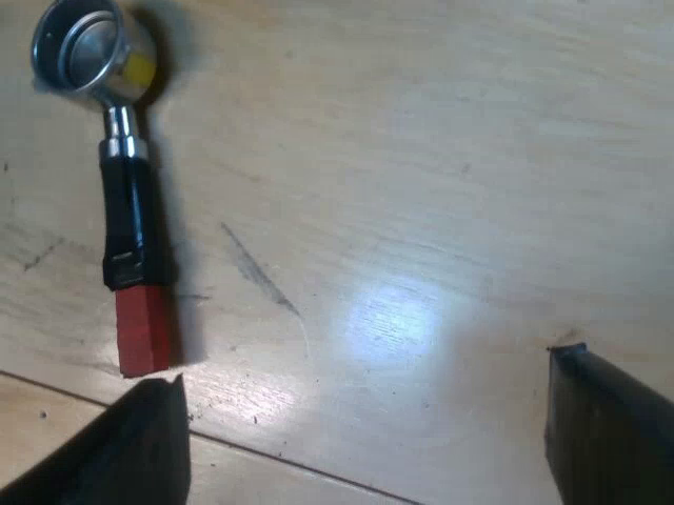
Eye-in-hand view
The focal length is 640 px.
Q1. Of the two, the spot at (498, 61) and the spot at (135, 429), which one is farther back?
(A) the spot at (135, 429) (B) the spot at (498, 61)
A1. B

Q2. Find the distance between the spot at (492, 395) and the camera.
(A) 2704 millimetres (B) 1308 millimetres (C) 633 millimetres (D) 306 millimetres
A2. D

Q3. i need the depth for the spot at (248, 279)
(A) 221 millimetres (B) 341 millimetres
A3. B

Q4. Estimate the true distance between the spot at (135, 429) and the spot at (498, 61).
(A) 274 millimetres (B) 519 millimetres
A4. A

